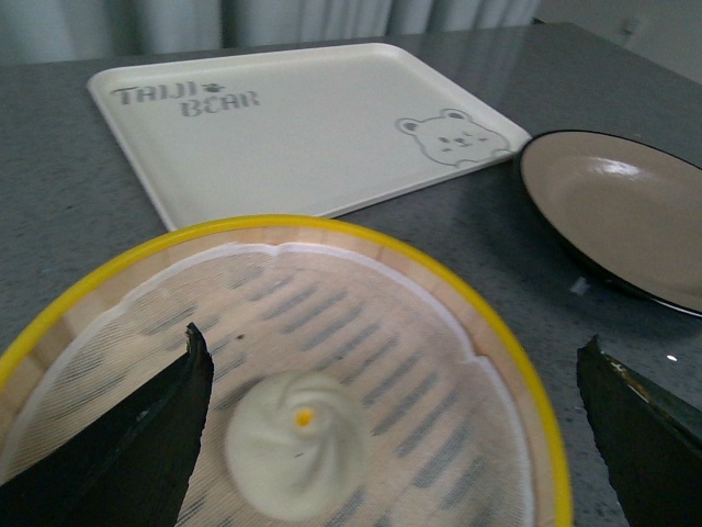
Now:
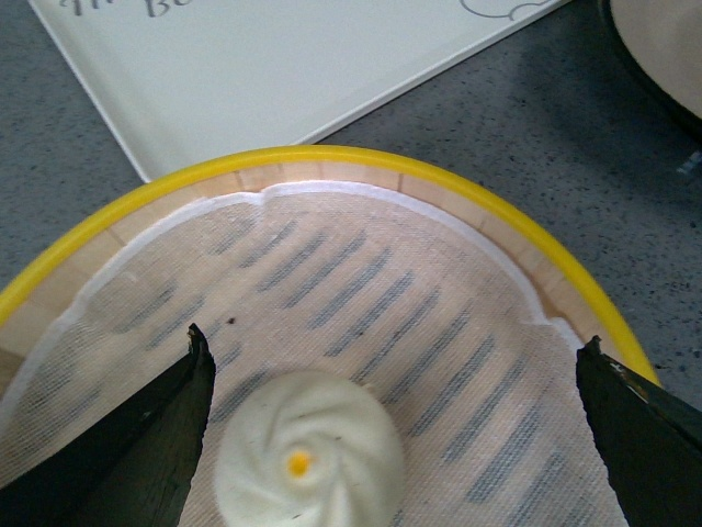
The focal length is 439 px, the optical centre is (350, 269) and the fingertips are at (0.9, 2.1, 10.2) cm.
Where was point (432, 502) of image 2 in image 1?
[387, 483]
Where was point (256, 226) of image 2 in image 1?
[264, 273]
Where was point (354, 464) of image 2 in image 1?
[342, 426]
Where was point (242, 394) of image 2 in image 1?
[244, 391]
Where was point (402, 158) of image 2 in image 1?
[383, 235]
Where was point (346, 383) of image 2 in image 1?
[334, 380]
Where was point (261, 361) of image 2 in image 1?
[261, 369]
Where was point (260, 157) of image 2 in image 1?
[284, 219]
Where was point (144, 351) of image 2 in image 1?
[166, 351]
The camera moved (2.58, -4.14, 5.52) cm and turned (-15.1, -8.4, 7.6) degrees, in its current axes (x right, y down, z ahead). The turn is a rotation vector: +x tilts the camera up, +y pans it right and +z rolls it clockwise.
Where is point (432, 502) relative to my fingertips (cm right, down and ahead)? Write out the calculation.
Match in image 1: (387, 483)
Lens distortion: small
Corrected for the turn = (387, 483) rotated by (15.1, 8.4, -7.6) degrees = (467, 347)
Parallax in y = 347 − 502 = -155 px
Pixels from centre = 347 − 269 = 78 px
Depth = (focal length × move down − pixels from centre × move ahead) / parallax = (439 × (-4.14) − 78 × 5.52) / (-155) = (-1817.46 − 430.56) / (-155) = -2248.02 / (-155) = 14.5 cm
Right of the camera = (x − centre x) × depth / focal length = (432 − 350) × 14.5 / 439 = 2.7 cm
Down from the camera = (y − centre y) × depth / focal length = (502 − 269) × 14.5 / 439 = 7.7 cm
From the fingertips = (right, down, depth) − fingertips = (2.7, 7.7, 14.5) − (0.9, 2.1, 10.2) = (1.8, 5.6, 4.3) cm
Is that point where the fingertips would close? no
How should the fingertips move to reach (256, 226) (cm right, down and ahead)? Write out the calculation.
Match in image 1: (264, 273)
Lens distortion: small
Corrected for the turn = (264, 273) rotated by (15.1, 8.4, -7.6) degrees = (322, 163)
Parallax in x = 322 − 256 = 66 px
Pixels from centre = 322 − 350 = -28 px
Depth = (focal length × move right − pixels from centre × move ahead) / parallax = (439 × 2.58 − (-28) × 5.52) / 66 = (1132.62 − (-154.56)) / 66 = 1287.18 / 66 = 19.5 cm
Right of the camera = (x − centre x) × depth / focal length = (256 − 350) × 19.5 / 439 = -4.2 cm
Down from the camera = (y − centre y) × depth / focal length = (226 − 269) × 19.5 / 439 = -1.9 cm
From the fingertips = (right, down, depth) − fingertips = (-4.2, -1.9, 19.5) − (0.9, 2.1, 10.2) = (-5.1, -4.0, 9.3) cm
Is that point where the fingertips would close? no
